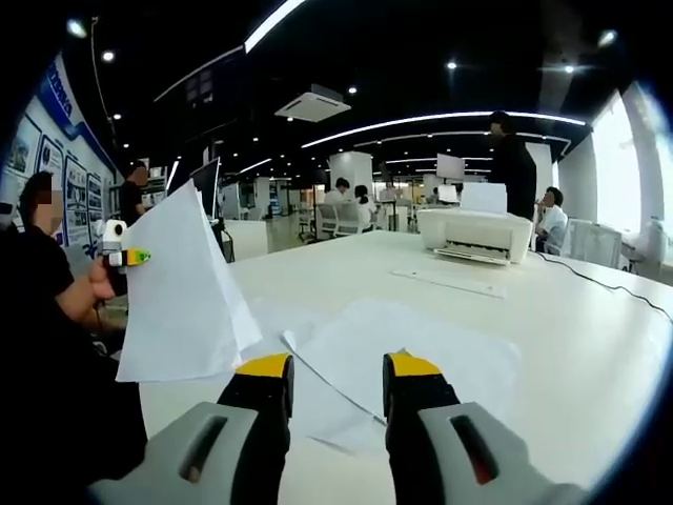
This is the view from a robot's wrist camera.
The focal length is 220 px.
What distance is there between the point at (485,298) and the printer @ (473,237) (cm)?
36.6 centimetres
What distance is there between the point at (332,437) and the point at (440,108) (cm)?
450.3 centimetres
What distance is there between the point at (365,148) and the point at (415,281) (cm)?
585.3 centimetres
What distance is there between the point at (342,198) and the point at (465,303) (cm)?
342.6 centimetres
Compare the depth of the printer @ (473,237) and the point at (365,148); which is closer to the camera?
The printer @ (473,237)
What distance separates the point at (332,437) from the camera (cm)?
14.1 centimetres
